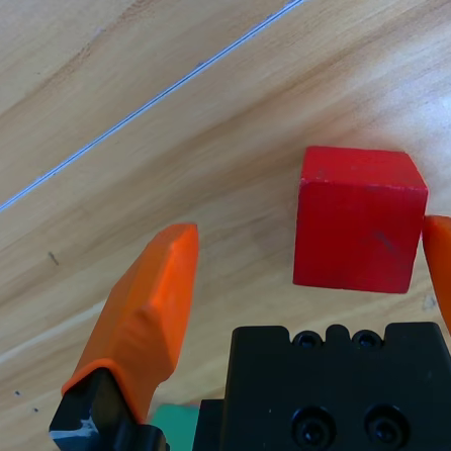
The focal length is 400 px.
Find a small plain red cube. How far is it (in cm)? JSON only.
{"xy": [362, 197], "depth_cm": 12.4}
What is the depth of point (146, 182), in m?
0.175
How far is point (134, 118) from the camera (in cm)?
16.4
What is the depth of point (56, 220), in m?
0.189
